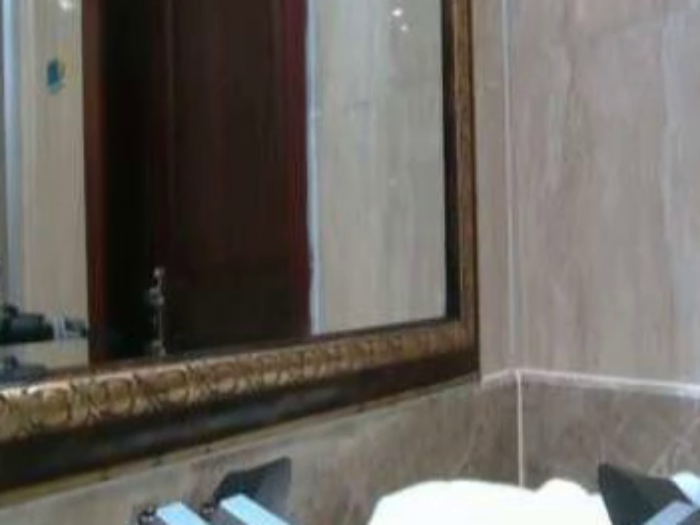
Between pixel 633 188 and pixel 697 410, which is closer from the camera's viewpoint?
pixel 697 410

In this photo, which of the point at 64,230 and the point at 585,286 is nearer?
the point at 585,286

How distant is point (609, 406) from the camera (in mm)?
672

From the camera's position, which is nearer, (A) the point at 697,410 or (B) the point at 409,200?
(A) the point at 697,410

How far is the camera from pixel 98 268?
4.917ft

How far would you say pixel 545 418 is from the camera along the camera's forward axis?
28.58 inches

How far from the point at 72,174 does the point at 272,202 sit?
744 mm

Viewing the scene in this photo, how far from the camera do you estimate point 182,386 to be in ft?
1.52

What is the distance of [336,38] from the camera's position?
100.9 centimetres

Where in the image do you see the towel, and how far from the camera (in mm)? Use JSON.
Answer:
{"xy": [485, 514], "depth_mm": 474}

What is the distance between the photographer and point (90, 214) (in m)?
1.52

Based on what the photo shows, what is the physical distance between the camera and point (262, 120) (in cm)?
125.0

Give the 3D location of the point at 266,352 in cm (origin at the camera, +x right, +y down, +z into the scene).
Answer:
(-6.4, 5.2, 51.2)

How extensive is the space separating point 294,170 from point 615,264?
52.8 cm

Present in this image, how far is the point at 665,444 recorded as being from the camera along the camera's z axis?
2.056 ft

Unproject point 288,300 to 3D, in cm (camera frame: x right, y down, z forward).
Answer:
(-9.6, 4.5, 104.2)

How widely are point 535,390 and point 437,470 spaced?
0.527ft

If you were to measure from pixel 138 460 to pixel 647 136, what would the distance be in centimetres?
54.3
